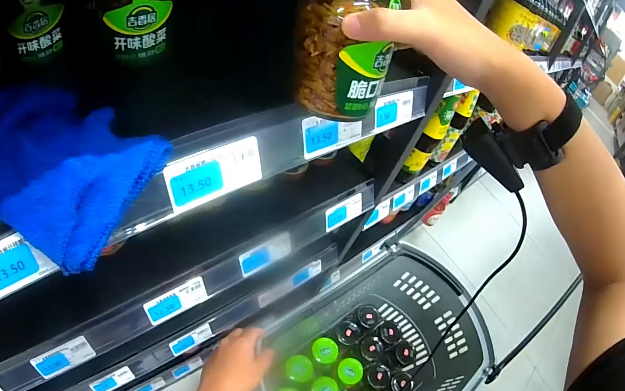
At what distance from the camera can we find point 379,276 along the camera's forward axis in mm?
803

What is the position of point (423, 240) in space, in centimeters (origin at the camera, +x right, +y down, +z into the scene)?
(45.5, 17.7, 132.8)

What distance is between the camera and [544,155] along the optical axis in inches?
8.75

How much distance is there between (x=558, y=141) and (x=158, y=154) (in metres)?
0.288

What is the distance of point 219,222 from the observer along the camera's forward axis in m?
0.446

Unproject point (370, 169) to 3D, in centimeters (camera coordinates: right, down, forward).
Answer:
(9.9, -4.4, 57.7)

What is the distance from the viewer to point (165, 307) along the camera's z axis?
36.1 cm

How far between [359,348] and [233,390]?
492 mm

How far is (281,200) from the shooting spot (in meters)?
0.489

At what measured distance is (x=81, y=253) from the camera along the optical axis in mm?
156

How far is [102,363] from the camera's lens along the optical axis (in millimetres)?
405

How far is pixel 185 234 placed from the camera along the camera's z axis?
421 mm

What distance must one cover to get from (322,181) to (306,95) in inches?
11.49

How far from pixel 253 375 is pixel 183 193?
0.291 metres

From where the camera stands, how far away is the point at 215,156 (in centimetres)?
24.7

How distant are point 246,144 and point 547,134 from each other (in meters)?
0.239

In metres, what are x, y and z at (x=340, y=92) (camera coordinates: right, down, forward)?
(0.021, -0.075, 0.241)

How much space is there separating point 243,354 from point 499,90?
0.417 m
